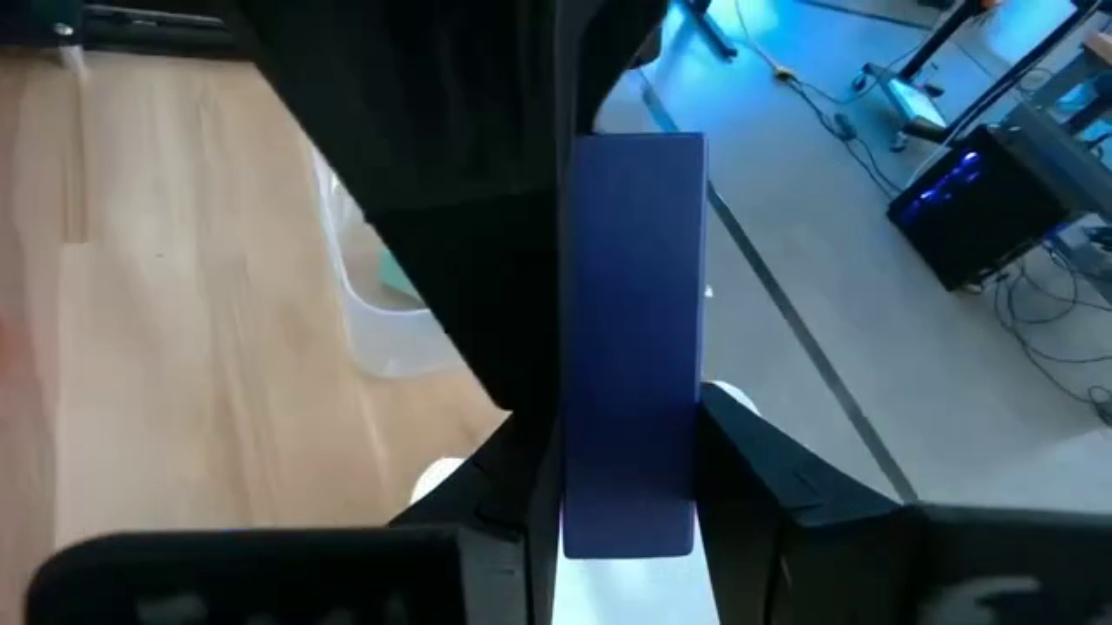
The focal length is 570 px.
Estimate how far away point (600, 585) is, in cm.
31.0
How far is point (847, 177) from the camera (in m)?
2.666
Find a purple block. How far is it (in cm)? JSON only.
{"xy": [635, 216], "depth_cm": 8.7}
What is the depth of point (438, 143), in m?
0.076
